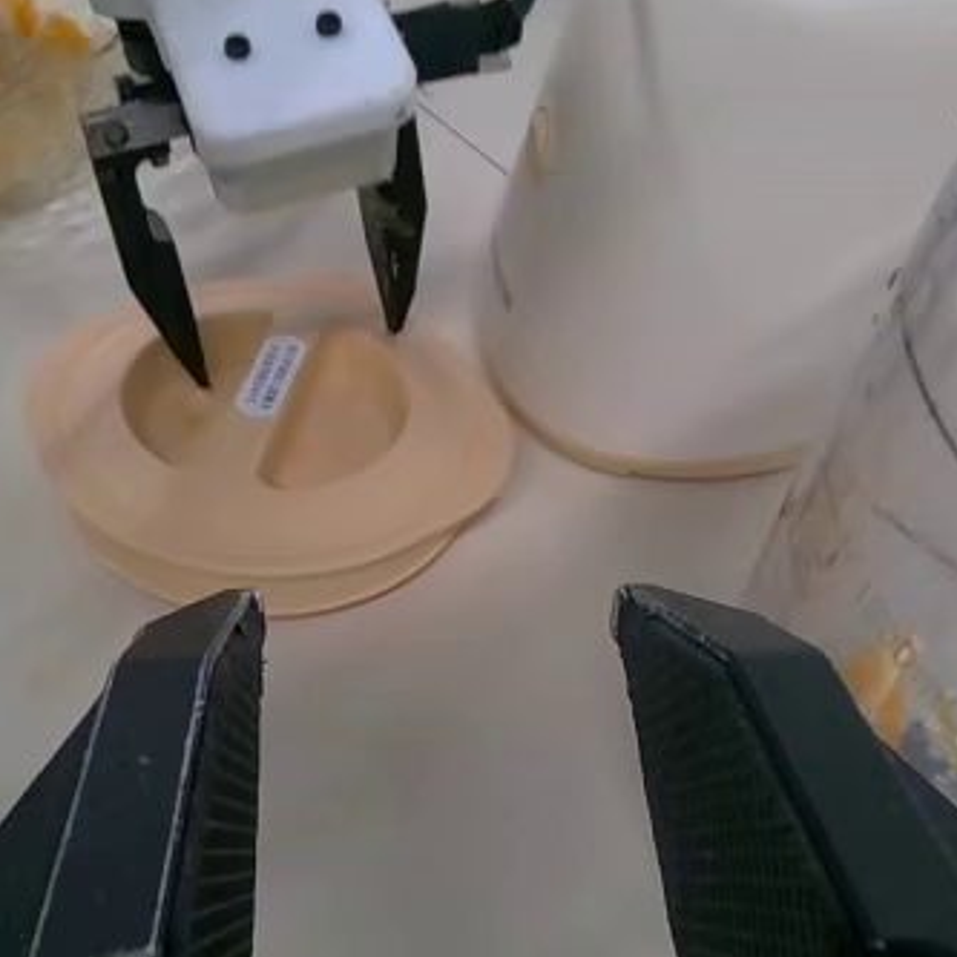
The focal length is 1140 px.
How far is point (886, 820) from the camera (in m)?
0.06
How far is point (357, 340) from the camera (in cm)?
33.8
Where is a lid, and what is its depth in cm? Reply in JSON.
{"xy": [300, 352], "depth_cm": 32.7}
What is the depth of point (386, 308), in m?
0.34
